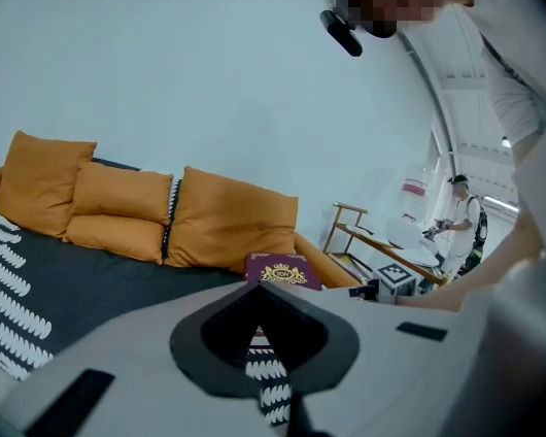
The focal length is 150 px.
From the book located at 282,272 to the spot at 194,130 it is 0.683 m.
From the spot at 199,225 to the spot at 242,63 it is 0.790 m.
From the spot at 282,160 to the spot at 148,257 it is 0.758 m.
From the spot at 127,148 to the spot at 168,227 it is 0.417 m.
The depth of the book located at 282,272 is 0.342 m.
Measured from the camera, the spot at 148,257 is 0.425 m away.
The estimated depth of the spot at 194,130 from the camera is 0.582 m.
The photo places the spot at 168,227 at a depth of 0.535 m.
